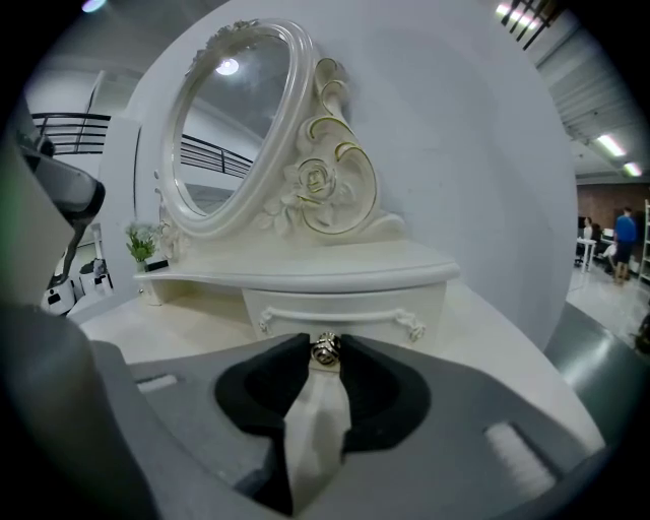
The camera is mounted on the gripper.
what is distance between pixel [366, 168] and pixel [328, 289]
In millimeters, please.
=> 176 millimeters.
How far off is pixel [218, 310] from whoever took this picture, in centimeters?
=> 23.8 centimeters.
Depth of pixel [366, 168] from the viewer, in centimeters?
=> 19.0 centimeters.
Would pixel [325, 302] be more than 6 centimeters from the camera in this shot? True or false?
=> True.
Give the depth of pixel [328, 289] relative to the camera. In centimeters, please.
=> 10.9 centimeters.
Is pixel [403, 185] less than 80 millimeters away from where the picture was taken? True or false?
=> False.
